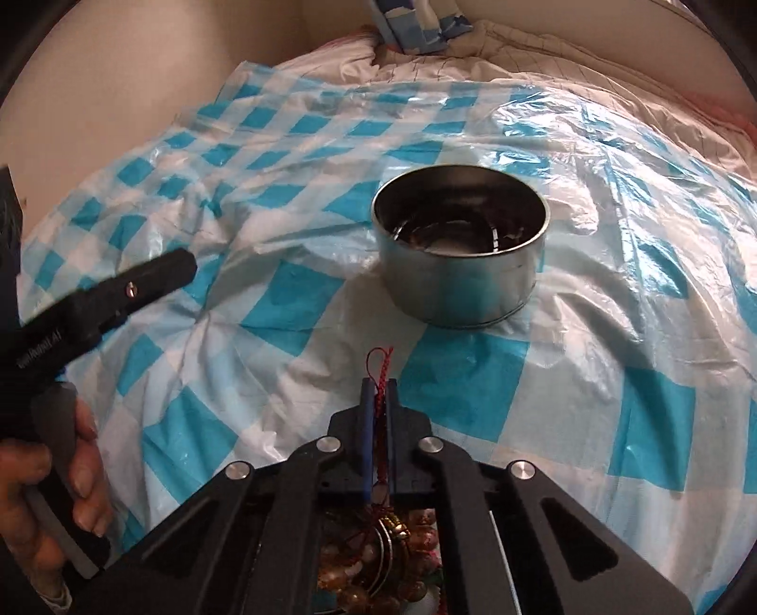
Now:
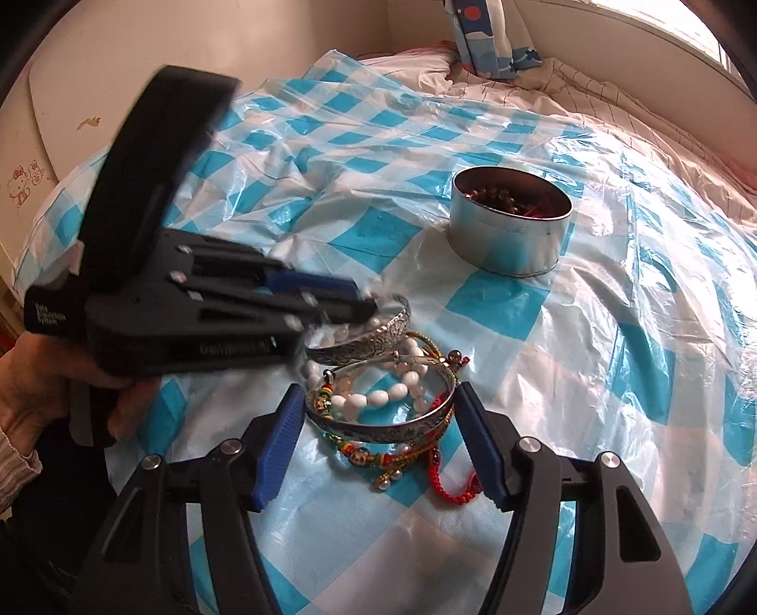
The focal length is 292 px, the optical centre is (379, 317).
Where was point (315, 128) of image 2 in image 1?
[231, 155]
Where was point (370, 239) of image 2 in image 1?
[285, 307]
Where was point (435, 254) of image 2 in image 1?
[368, 315]
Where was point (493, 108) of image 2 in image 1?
[426, 85]
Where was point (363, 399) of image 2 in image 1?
hidden
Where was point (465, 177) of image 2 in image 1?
[388, 199]
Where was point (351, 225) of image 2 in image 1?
[263, 291]
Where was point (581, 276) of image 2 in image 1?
[569, 305]
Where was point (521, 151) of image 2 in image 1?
[465, 130]
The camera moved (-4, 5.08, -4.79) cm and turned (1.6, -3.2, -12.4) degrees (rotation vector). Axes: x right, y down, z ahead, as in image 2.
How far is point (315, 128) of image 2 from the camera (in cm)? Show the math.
Same point in image 1: (231, 155)
Lens distortion: too large to triangulate
Depth ≈ 44.2 cm
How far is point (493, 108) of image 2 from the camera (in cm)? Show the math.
Same point in image 1: (426, 85)
Lens distortion: too large to triangulate
Depth ≈ 46.0 cm
